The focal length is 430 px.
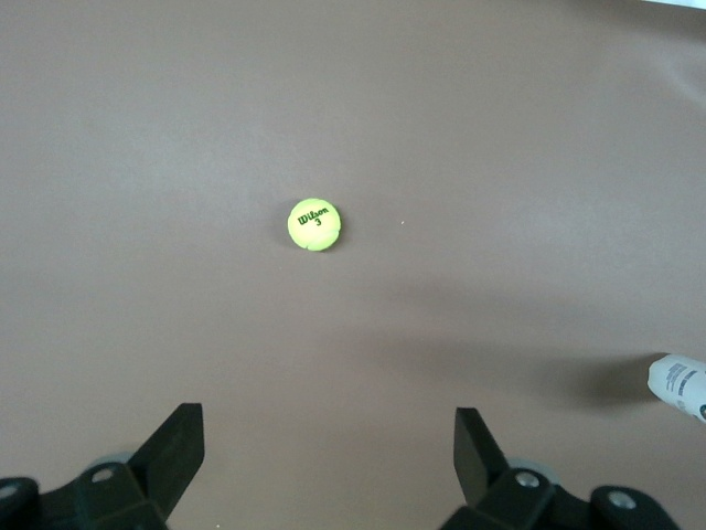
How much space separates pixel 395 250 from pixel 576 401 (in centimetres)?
35.9

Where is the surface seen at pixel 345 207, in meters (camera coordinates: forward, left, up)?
(0.602, 0.015, 0.088)

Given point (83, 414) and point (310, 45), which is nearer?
point (310, 45)

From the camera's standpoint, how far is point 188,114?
1.912 ft

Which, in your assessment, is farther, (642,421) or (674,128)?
(642,421)

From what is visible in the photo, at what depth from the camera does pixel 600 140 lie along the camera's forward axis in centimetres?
60.5

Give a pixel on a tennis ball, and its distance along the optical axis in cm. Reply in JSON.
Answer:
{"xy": [314, 224], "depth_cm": 54.2}

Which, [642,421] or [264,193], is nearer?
[264,193]

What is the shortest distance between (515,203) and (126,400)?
2.067 feet

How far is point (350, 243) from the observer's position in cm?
60.7

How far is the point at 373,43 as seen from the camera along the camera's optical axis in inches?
22.90

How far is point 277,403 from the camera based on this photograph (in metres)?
0.625

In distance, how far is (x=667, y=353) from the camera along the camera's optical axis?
63.9 cm

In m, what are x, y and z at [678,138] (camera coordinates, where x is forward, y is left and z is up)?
(0.608, -0.463, 0.188)

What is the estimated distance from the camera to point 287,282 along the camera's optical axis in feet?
1.997

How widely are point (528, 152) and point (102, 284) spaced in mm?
632

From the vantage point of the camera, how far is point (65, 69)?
1.877ft

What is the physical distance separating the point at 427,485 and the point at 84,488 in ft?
2.073
